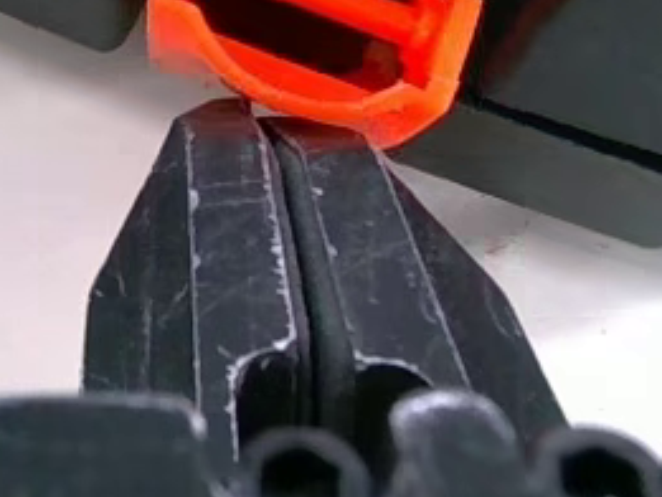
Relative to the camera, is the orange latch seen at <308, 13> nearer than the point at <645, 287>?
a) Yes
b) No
a
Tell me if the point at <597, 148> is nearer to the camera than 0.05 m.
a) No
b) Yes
a
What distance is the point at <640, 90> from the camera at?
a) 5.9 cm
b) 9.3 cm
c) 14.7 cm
b
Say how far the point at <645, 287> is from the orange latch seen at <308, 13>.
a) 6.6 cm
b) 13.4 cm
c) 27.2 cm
a
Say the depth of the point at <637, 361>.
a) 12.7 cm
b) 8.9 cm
a
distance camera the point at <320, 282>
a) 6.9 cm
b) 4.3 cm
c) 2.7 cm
a
